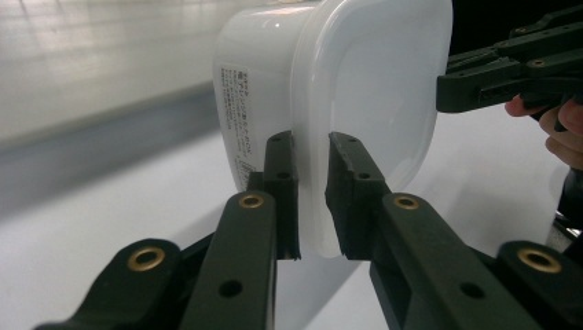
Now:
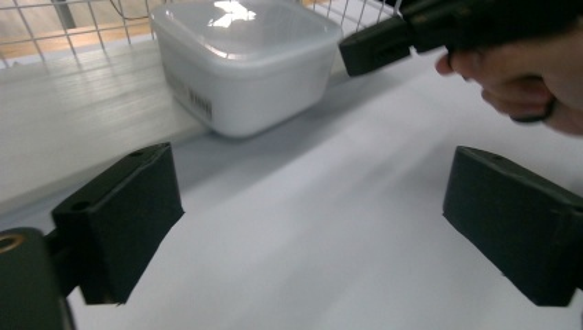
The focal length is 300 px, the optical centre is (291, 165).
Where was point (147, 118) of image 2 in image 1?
[68, 90]
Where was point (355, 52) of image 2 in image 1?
moved
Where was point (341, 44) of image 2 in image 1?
moved
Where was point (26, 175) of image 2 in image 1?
out of view
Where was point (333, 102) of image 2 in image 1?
hidden
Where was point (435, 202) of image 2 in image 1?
hidden
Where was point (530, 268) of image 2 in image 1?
on the gripper
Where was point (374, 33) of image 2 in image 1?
moved
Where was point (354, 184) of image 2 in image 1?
hidden
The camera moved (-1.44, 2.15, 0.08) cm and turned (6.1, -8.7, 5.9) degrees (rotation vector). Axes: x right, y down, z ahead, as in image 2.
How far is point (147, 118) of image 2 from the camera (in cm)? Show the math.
In image 1: (68, 90)
Lens distortion: small
Without the rotation = (68, 90) rotated by (-6.1, 8.7, -5.9) degrees = (131, 147)
Shift in y = 147 − 118 = 29 px
Pixels from centre = 147 − 165 = -18 px
Depth = (focal length × move down − pixels from centre × move ahead) / shift = (300 × 2.15 − (-18) × 0.08) / 29 = (645 − (-1.44)) / 29 = 646.44 / 29 = 22.3 cm
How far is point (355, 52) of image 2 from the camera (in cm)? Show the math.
In image 1: it moved, so can't triangulate
Depth ≈ 18.2 cm
